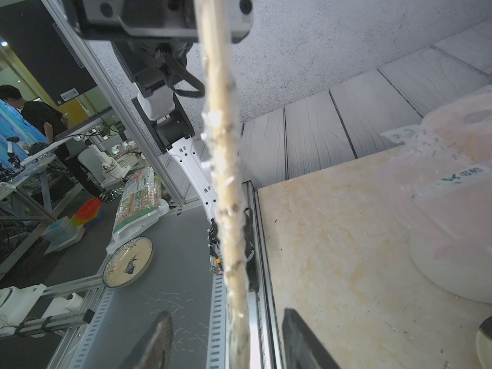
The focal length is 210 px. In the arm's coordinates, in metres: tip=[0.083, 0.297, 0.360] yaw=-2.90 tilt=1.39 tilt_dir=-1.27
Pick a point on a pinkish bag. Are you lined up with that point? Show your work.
Pinkish bag: at (474, 224)
Where the gripper would land if lowered vertically: below the picture
Offset right in the picture ≈ 0.233 m
Offset up in the picture ≈ 0.121 m
Picture right, in the arm's axes = (cos(yaw), sin(yaw)) = (cos(-2.90), sin(-2.90)) = (-0.971, -0.239)
Picture up, in the arm's axes = (-sin(yaw), cos(yaw)) = (0.239, -0.971)
Move = offset right × picture right + offset up × picture up = 0.233 × (-0.971, -0.239) + 0.121 × (0.239, -0.971) = (-0.197, -0.173) m
New position = tip + move = (0.083, 0.297) + (-0.197, -0.173) = (-0.114, 0.124) m
Distance to move = √((-0.197)² + (-0.173)²) = 0.262 m
Lined up (within 0.02 m)? 0.262 ≥ 0.02, so no
